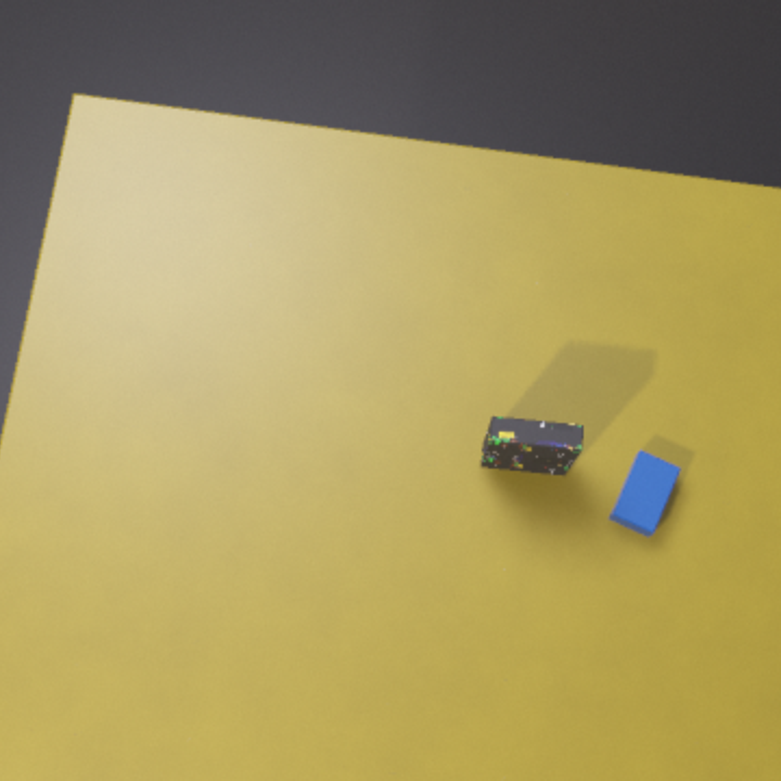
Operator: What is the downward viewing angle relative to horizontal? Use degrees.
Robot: 76°.
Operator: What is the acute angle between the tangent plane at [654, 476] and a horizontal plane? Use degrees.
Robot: 0°.
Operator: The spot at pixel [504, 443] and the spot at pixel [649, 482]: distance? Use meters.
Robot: 0.113 m.
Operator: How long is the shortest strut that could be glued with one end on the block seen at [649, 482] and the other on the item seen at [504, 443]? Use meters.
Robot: 0.036 m.
